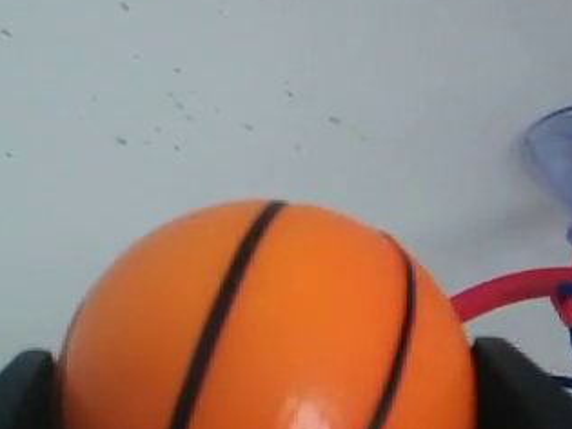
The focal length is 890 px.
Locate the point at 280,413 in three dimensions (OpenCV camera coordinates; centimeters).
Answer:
(-0.1, 2.1, 9.7)

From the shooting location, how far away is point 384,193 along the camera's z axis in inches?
9.38

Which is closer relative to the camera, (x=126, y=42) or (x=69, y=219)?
(x=126, y=42)

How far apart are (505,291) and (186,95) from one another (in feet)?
0.34

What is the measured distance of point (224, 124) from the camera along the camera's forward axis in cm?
25.0

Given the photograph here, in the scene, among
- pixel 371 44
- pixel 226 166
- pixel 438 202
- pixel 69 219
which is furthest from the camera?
pixel 69 219

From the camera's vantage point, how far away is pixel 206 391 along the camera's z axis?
0.10m

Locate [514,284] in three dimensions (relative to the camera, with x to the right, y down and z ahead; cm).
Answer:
(4.9, 1.5, 19.6)

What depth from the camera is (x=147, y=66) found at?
244 millimetres

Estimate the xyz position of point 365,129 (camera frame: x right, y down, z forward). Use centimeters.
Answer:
(2.0, -2.1, 22.0)

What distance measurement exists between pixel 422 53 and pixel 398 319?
0.10 m

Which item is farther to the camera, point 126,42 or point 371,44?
point 126,42

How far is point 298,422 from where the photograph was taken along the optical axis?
0.10 meters

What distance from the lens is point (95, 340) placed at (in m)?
0.11

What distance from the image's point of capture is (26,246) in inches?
16.08

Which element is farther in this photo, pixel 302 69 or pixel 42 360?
pixel 302 69

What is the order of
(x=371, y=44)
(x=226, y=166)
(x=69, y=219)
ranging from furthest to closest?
1. (x=69, y=219)
2. (x=226, y=166)
3. (x=371, y=44)

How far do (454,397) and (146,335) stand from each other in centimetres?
3.7

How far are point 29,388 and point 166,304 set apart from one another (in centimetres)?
1.9

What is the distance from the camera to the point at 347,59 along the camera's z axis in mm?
203

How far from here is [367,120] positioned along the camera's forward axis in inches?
8.56

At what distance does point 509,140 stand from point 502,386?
0.341 feet

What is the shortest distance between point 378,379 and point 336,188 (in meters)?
0.15
